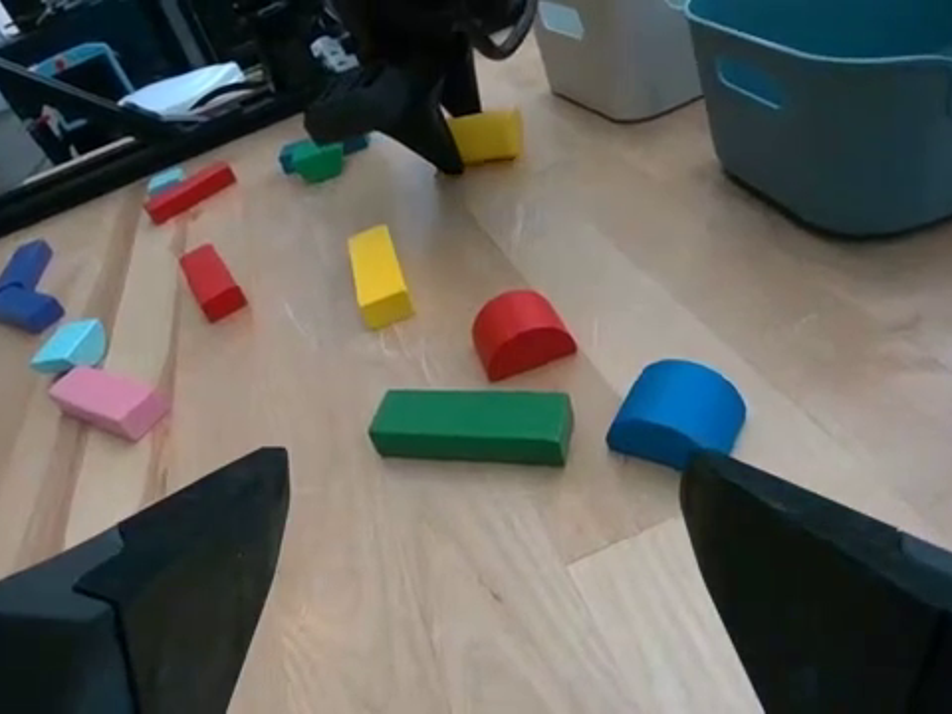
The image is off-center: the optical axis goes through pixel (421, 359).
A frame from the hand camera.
Input: Compute the offset of the green bar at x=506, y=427 from the fingertips (where they meet when closed) in the camera frame, x right, y down, z forward, in cm.
Output: (1.9, 0.5, 11.7)
